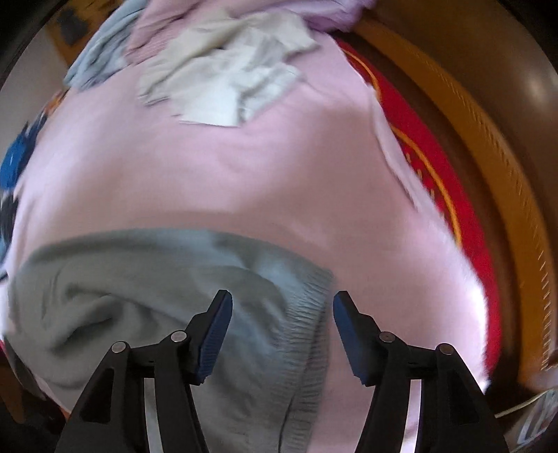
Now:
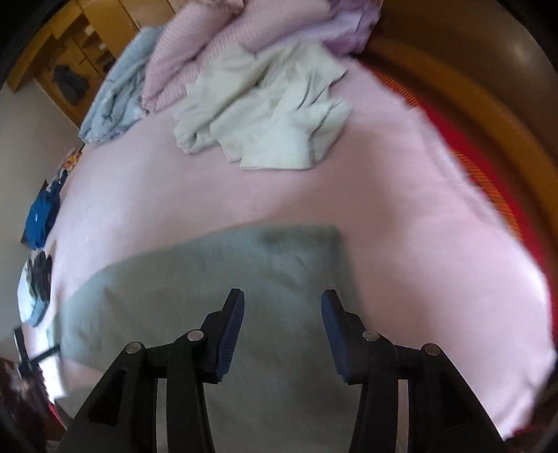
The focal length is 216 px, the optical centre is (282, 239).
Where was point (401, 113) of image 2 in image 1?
[355, 88]
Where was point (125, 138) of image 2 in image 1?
[102, 86]
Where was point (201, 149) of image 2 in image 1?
[154, 102]
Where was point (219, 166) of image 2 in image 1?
[163, 118]
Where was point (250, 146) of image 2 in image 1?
[192, 102]
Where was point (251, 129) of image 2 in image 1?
[197, 86]
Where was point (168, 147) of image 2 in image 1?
[132, 98]
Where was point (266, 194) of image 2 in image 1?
[189, 146]
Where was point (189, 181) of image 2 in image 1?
[135, 130]
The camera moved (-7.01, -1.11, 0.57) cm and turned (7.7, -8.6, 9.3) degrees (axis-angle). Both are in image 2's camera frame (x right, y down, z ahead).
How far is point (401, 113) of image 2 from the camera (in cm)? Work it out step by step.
In image 1: (355, 88)
Lens distortion: too large to triangulate
Depth ≈ 24.3 cm
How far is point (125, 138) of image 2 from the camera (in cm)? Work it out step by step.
In image 1: (102, 86)
Lens distortion: too large to triangulate
Depth ≈ 50.9 cm
